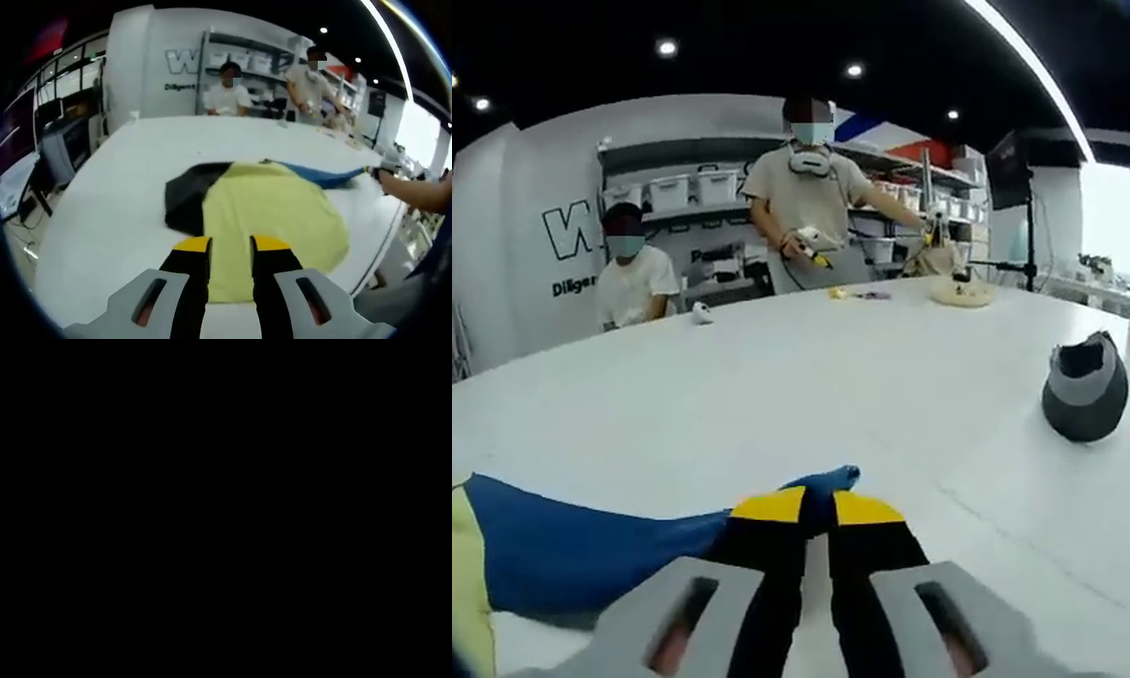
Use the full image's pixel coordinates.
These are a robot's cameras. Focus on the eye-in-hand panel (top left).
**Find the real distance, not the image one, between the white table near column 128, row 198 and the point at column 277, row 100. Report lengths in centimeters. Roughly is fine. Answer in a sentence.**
distance from the white table near column 128, row 198 to the point at column 277, row 100 is roughly 300 centimeters

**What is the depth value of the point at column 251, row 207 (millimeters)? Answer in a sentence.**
The range from the camera to the point at column 251, row 207 is 338 millimeters.

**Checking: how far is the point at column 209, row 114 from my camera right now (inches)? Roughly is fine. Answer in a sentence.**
Along the camera's viewing axis, the point at column 209, row 114 is 66 inches out.

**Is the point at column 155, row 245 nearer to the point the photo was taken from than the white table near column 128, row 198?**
Yep

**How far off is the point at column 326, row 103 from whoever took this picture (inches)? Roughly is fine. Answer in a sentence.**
The estimated depth of the point at column 326, row 103 from the camera is 116 inches.

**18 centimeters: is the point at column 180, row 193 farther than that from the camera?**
Yep

